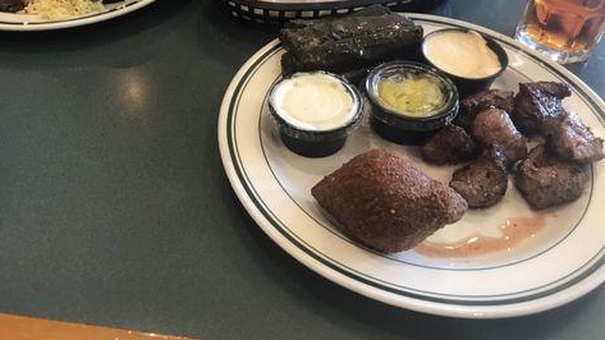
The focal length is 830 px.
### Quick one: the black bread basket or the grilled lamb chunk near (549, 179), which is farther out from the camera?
the black bread basket

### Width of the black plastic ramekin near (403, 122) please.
~66 mm

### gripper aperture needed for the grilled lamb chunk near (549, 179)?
~47 mm

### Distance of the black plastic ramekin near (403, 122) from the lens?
~585 mm

